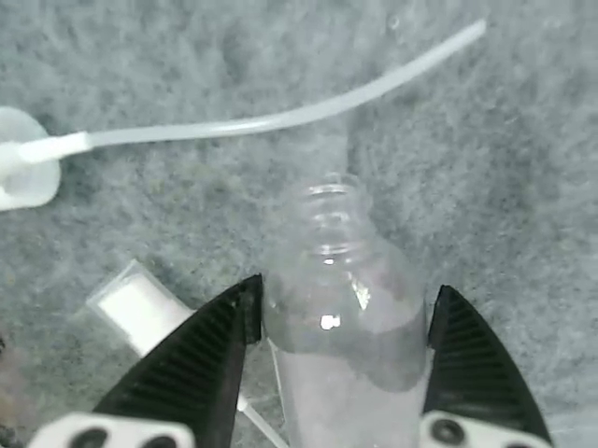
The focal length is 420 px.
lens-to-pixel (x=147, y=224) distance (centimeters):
12.1
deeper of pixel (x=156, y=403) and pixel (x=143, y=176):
pixel (x=143, y=176)
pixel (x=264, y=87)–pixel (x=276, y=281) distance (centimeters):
5.2
